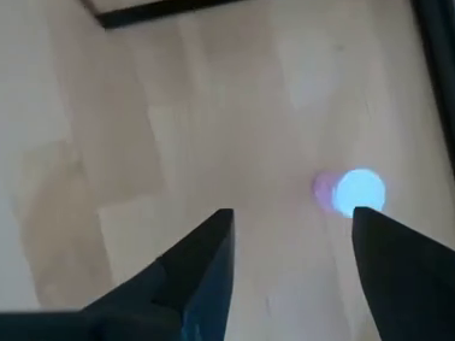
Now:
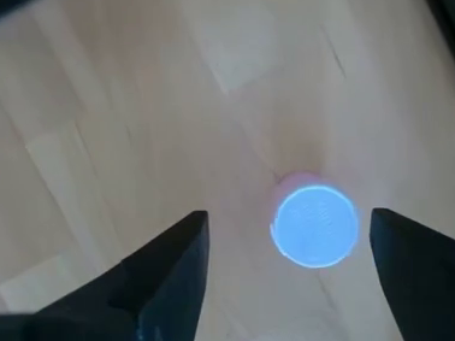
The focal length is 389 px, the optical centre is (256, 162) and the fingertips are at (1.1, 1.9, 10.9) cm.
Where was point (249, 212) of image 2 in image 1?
[291, 192]
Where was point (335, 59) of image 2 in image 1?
[366, 106]
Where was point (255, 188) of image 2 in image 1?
[298, 175]
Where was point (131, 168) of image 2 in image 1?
[218, 143]
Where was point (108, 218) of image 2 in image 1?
[194, 176]
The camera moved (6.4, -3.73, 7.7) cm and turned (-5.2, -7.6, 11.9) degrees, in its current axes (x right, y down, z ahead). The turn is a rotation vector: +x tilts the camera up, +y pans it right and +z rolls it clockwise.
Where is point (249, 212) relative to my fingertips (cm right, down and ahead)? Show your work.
Match in image 1: (291, 192)
Lens distortion: small
With the camera's turn undone = (291, 192) rotated by (5.2, 7.6, -11.9) degrees = (345, 144)
Parallax in x = 345 - 249 = 96 px
Pixels from centre = 345 - 256 = 89 px
Depth = (focal length * move right - pixels from centre * move ahead) / parallax = (389 * 6.4 - 89 * 7.7) / 96 = (2489.6 - 685.3) / 96 = 1804.3 / 96 = 18.8 cm
Right of the camera = (x - centre x) * depth / focal length = (249 - 256) * 18.8 / 389 = -0.3 cm
Down from the camera = (y - centre y) * depth / focal length = (212 - 162) * 18.8 / 389 = 2.4 cm
Offset = (right, down, depth) - fingertips = (-0.3, 2.4, 18.8) - (1.1, 1.9, 10.9) = (-1.4, 0.5, 7.9) cm
Would the fingertips close on that exact spot? no
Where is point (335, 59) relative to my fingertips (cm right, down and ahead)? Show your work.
Match in image 1: (366, 106)
Lens distortion: small
With the camera's turn undone = (366, 106) rotated by (5.2, 7.6, -11.9) degrees = (408, 37)
Parallax in x = 408 - 335 = 73 px
Pixels from centre = 408 - 256 = 152 px
Depth = (focal length * move right - pixels from centre * move ahead) / parallax = (389 * 6.4 - 152 * 7.7) / 73 = (2489.6 - 1170.4) / 73 = 1319.2 / 73 = 18.1 cm
Right of the camera = (x - centre x) * depth / focal length = (335 - 256) * 18.1 / 389 = 3.7 cm
Down from the camera = (y - centre y) * depth / focal length = (59 - 162) * 18.1 / 389 = -4.8 cm
Offset = (right, down, depth) - fingertips = (3.7, -4.8, 18.1) - (1.1, 1.9, 10.9) = (2.6, -6.7, 7.2) cm
Would the fingertips close on that exact spot? no
